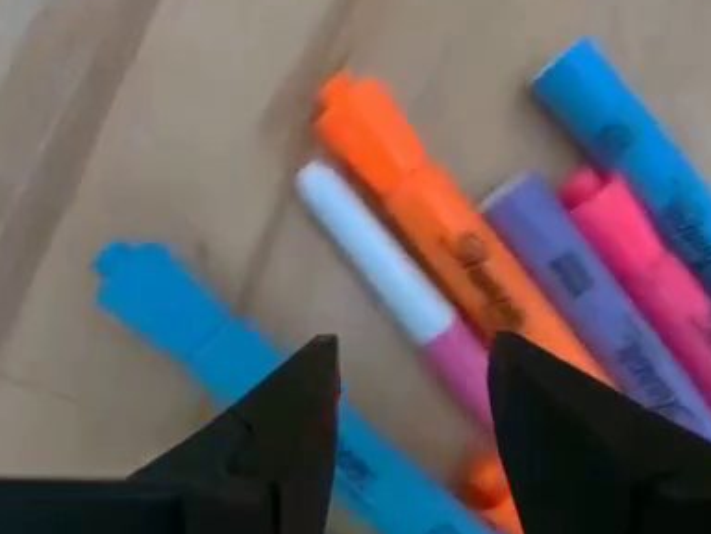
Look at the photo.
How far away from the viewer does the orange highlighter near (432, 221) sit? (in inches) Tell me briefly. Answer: About 5.3 in.
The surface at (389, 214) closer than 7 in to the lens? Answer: yes
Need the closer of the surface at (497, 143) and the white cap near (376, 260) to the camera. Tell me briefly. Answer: The white cap near (376, 260), by the look of it.
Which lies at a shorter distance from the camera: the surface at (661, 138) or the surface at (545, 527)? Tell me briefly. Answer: The surface at (545, 527), it seems.
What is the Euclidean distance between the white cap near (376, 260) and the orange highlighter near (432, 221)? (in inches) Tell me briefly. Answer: Around 0.6 in, point to point.
